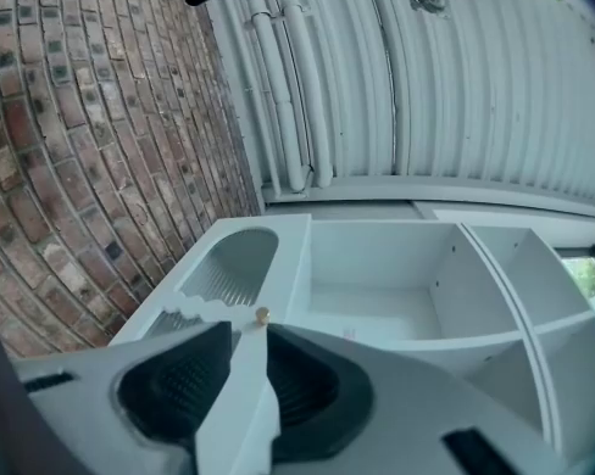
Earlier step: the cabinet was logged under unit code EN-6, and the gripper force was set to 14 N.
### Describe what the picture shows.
A gripper is in front of white furniture with open compartments and a fluted panel, with a brick wall on the left and a white corrugated surface with pipes above.

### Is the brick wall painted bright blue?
No, the bricks are reddish-brown with some darker and paler ones.

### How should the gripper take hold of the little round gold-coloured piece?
Close the fingers gently around it and pull slowly in a straight line.

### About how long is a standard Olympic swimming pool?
An Olympic swimming pool is 50 metres long.

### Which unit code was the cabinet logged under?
EN-6

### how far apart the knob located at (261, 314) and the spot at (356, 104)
approx. 1.383 m

